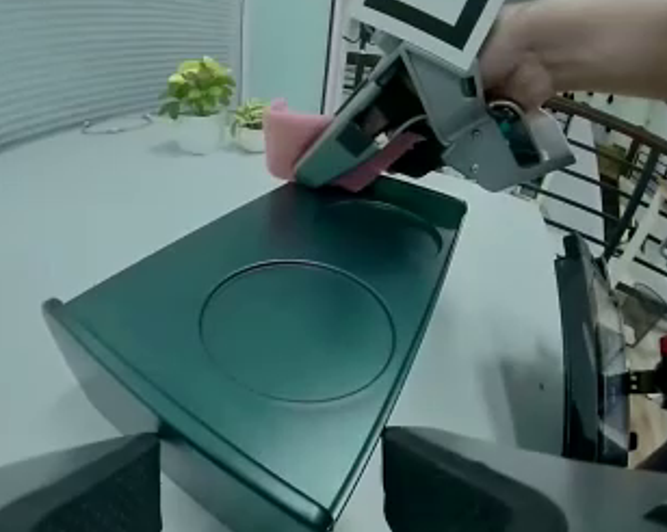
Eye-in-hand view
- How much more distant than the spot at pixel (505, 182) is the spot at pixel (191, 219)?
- about 13.0 centimetres
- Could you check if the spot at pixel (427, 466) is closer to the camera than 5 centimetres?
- no
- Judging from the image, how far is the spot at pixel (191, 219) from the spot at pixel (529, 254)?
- about 38.8 centimetres
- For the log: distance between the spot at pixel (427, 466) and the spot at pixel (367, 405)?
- about 4.7 centimetres
